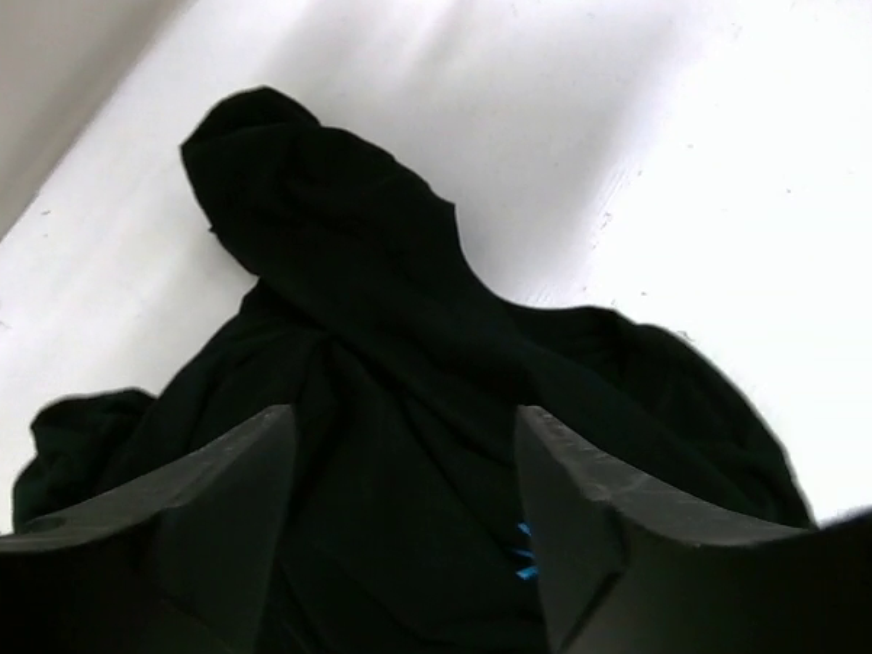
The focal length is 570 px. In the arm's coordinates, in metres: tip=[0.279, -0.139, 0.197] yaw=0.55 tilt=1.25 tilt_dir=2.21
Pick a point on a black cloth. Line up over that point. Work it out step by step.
Black cloth: at (366, 327)
Where the gripper would land: (487, 485)
Offset right in the picture ≈ -0.062 m
Offset up in the picture ≈ 0.088 m
Picture right, in the arm's axes = (cos(yaw), sin(yaw)) = (cos(0.55), sin(0.55)) = (0.853, 0.523)
Picture up, in the arm's axes = (-sin(yaw), cos(yaw)) = (-0.523, 0.853)
Move = offset right × picture right + offset up × picture up = -0.062 × (0.853, 0.523) + 0.088 × (-0.523, 0.853) = (-0.099, 0.043) m
New position = tip + move = (0.279, -0.139) + (-0.099, 0.043) = (0.180, -0.096) m
Length of the move = √((-0.099)² + 0.043²) = 0.108 m
Lined up already (within 0.02 m)? 0.108 ≥ 0.02, so no
